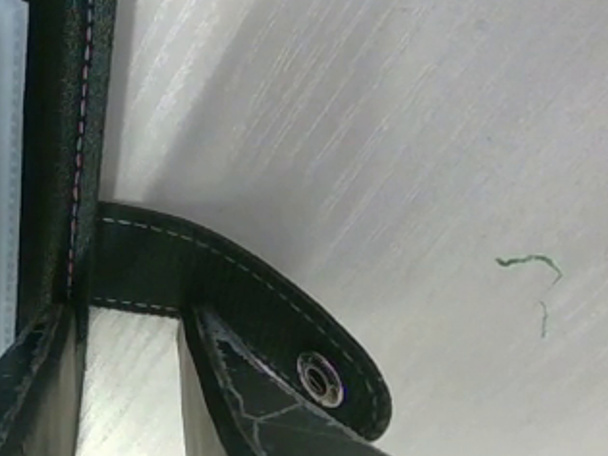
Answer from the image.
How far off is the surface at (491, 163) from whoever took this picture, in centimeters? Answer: 14.0
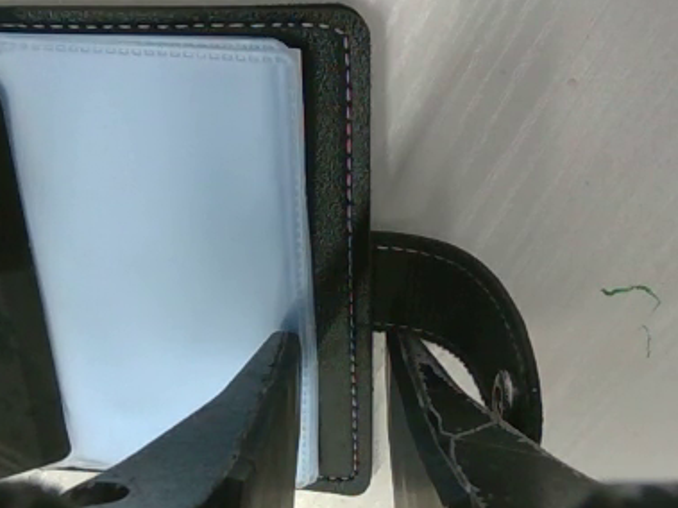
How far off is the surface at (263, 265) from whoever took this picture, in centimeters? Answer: 14.0
